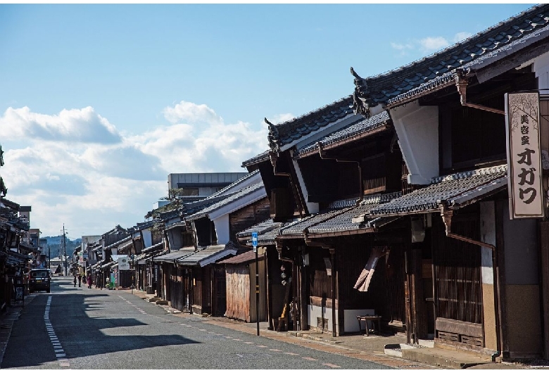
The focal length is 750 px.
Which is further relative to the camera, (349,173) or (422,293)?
(349,173)

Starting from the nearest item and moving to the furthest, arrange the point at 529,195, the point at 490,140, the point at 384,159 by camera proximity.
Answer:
the point at 529,195 < the point at 490,140 < the point at 384,159

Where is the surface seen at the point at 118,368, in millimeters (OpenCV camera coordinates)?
(-3461, 4039, 16750)

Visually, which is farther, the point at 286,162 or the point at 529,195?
the point at 286,162

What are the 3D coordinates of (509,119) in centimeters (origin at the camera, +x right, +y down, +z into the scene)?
(457, -131, 1466)

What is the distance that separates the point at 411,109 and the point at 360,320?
824 cm

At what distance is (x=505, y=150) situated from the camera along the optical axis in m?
16.8

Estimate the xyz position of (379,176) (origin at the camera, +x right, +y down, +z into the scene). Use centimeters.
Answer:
(333, -33, 2403)

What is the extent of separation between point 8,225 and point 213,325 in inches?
1099

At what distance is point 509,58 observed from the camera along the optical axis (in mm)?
16031

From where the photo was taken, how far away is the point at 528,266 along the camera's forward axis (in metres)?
16.1

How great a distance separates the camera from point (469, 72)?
50.7 ft

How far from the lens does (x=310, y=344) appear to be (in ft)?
77.4

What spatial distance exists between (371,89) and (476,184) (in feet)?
18.9

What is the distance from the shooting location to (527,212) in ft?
46.9

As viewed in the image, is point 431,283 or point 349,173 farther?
point 349,173

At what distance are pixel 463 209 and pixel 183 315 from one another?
28.4 metres

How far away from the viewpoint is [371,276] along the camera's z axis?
22000 mm

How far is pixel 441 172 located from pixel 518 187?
5.52 m

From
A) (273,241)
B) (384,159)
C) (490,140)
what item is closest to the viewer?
(490,140)

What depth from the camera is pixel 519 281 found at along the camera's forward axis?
16062 mm

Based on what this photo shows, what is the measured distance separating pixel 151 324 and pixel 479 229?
20.3m

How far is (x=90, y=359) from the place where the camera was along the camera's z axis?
19.3m
